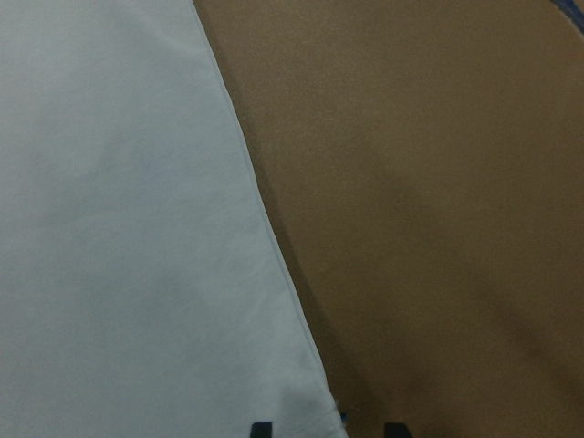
<question>Along the viewing direction, how far away is the spot at (302, 172) in cm?</question>
<answer>19.6</answer>
<question>Along the viewing direction, how far away is the spot at (228, 213) in cm?</question>
<answer>19.2</answer>
<question>Along the viewing direction, how far away is the spot at (243, 108) in cm?</question>
<answer>20.9</answer>
<question>Along the viewing direction, how far away is the spot at (492, 337) in cm?</question>
<answer>16.7</answer>
<question>Along the viewing direction, how far away is the spot at (541, 15) in cm?</question>
<answer>21.1</answer>
<question>Along the viewing direction, how far away is the spot at (43, 180) in cm?</question>
<answer>20.5</answer>
<question>How far does the spot at (303, 312) lie from the point of view of this shot in cm?</question>
<answer>17.6</answer>
